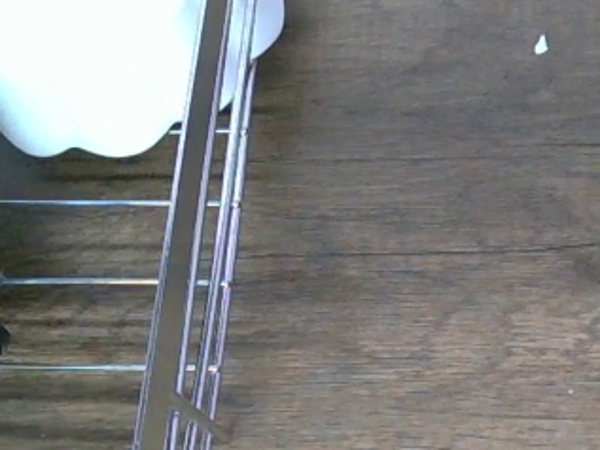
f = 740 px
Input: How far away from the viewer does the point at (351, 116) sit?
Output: 304mm
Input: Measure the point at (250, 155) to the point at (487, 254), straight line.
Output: 102mm
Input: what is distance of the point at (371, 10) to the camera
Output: 321mm
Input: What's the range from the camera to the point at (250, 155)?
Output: 306mm
